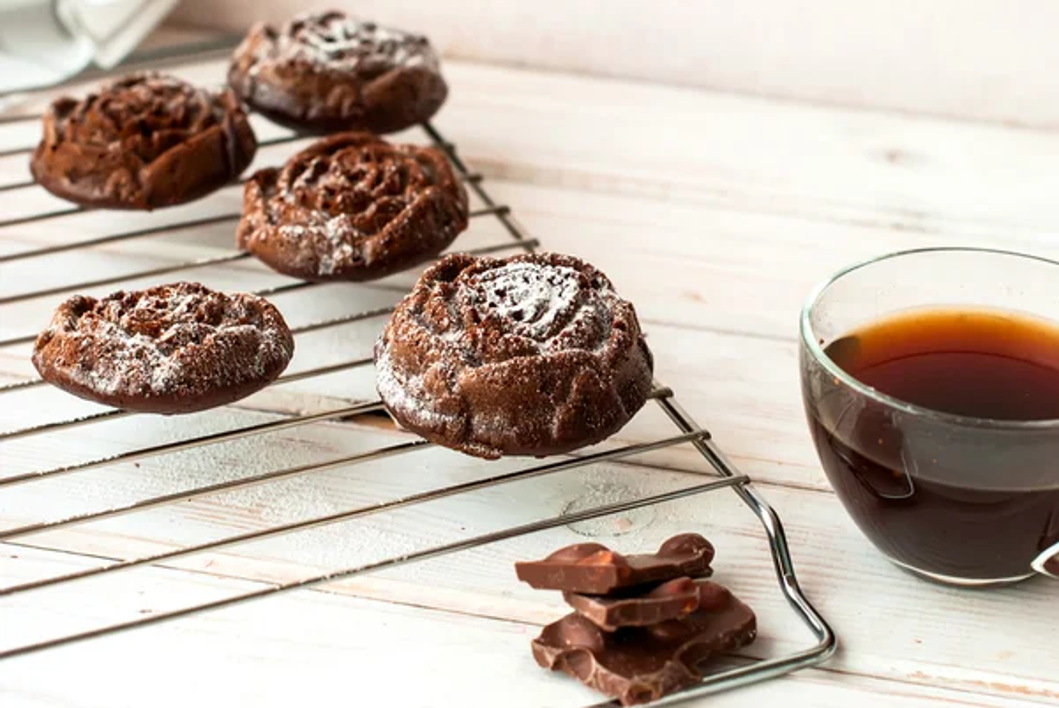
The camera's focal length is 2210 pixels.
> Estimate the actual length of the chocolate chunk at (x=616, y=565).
4.8 cm
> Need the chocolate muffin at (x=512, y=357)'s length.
7.5 cm
